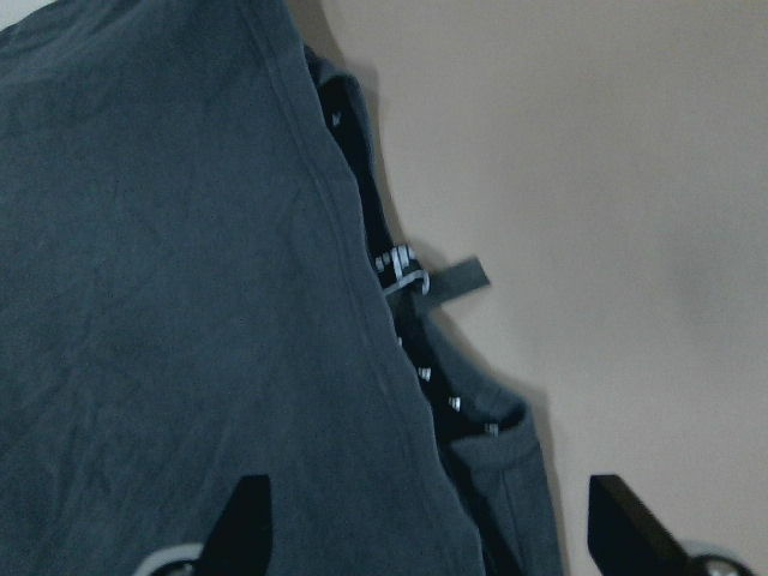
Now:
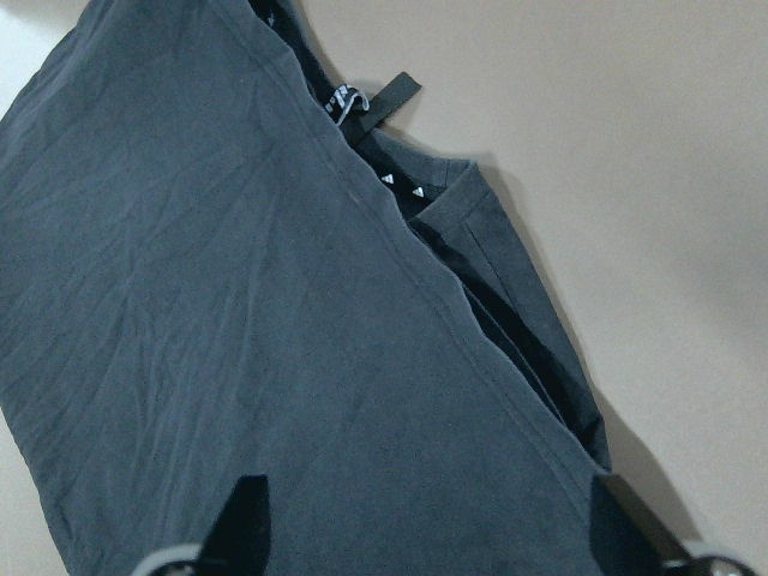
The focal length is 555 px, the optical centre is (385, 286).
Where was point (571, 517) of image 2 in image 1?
out of view
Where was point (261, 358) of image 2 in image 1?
hidden
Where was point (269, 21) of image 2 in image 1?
[334, 121]
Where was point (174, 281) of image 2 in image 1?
[135, 376]
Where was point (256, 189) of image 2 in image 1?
[265, 313]
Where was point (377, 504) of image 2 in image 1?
out of view
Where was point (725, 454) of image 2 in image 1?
out of view
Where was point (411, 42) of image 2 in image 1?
[490, 221]
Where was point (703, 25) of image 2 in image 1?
out of view
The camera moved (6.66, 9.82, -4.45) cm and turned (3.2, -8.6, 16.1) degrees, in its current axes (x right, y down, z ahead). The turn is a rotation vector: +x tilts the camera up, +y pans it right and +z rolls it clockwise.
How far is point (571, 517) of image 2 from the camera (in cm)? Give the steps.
Same point in image 1: out of view, so can't triangulate
Depth ≈ 23.1 cm
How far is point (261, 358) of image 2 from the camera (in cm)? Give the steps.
Same point in image 1: hidden, so can't triangulate
Depth ≈ 31.8 cm
